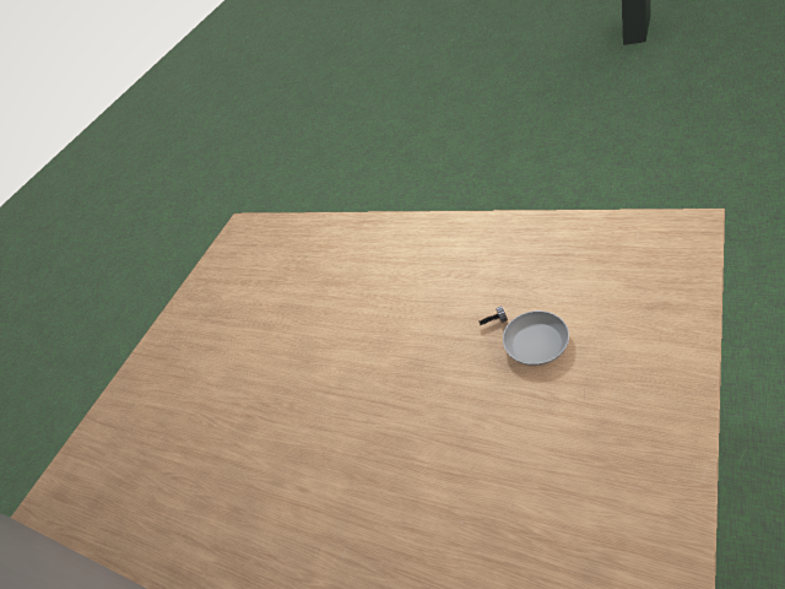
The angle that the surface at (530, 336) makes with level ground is 0°.
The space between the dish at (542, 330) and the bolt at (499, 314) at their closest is 14 millimetres.
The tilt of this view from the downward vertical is 46°.
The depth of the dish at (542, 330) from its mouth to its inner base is 19 millimetres.
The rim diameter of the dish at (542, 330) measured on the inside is 104 millimetres.
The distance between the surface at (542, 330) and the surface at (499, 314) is 77 millimetres.
